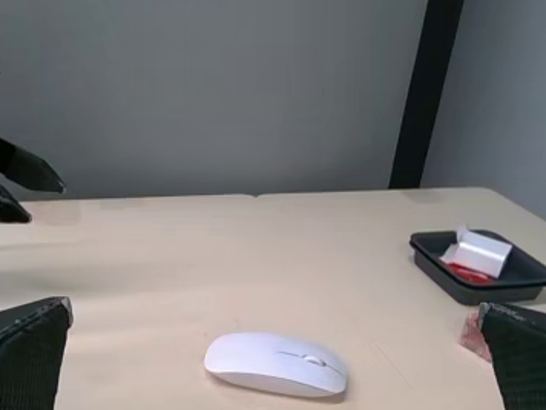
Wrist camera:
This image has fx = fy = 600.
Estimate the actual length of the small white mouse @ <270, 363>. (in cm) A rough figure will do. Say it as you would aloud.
Eleven centimetres
